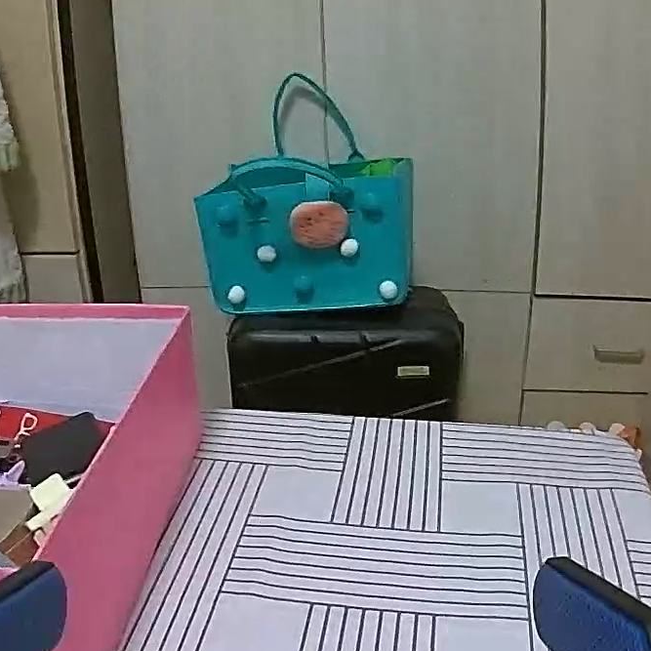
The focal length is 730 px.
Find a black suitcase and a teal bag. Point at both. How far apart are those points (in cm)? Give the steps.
Black suitcase: pixel (347, 357), depth ~ 107.3 cm
Teal bag: pixel (308, 240), depth ~ 101.7 cm
Gap across the image ~ 17.3 cm
Depth gap = 107.3 - 101.7 = 5.6 cm
Total distance = sqrt(gap across the image**2 + depth gap**2) = sqrt(17.3**2 + 5.6**2) = 18.2 cm
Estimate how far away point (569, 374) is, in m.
1.285
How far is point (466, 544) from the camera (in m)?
0.456
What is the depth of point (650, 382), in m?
1.268
